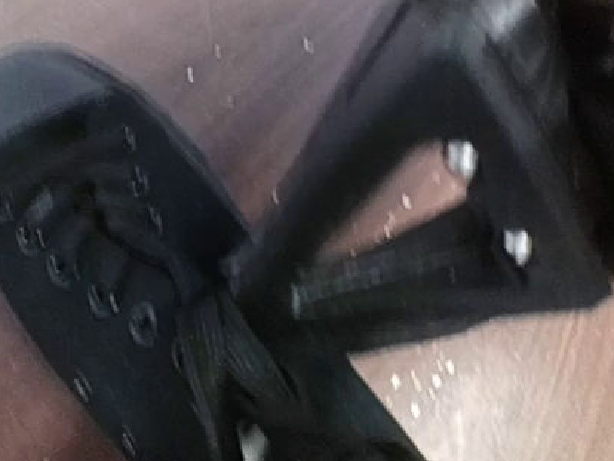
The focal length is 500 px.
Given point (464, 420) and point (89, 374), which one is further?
point (464, 420)

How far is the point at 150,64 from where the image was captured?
8.98 inches

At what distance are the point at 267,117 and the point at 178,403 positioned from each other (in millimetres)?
146

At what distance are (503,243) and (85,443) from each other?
0.145 m

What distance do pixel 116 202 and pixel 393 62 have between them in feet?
0.325

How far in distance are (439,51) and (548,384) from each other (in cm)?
18.0

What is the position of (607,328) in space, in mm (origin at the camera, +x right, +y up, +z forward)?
(146, -49, 211)

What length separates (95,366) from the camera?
0.121 m

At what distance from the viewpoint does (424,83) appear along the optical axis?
66 millimetres

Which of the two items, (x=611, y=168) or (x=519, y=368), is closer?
(x=611, y=168)

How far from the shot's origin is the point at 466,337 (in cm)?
19.4

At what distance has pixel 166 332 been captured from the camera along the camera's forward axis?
0.120 m

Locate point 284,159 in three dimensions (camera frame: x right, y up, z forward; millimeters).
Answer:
(-10, 31, 217)

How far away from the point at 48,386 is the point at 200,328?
0.278ft

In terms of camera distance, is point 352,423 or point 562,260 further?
point 352,423

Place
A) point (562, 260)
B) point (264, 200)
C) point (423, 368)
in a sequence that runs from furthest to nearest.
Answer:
point (264, 200)
point (423, 368)
point (562, 260)

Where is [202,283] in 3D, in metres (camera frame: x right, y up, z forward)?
(-0.026, -0.013, 0.123)

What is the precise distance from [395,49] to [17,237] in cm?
12.2

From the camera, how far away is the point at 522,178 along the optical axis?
72 mm

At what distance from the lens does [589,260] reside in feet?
0.261

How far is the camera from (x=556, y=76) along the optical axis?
62mm

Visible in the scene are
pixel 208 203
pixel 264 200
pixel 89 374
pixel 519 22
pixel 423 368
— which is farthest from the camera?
pixel 264 200

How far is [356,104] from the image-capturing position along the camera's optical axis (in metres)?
0.081
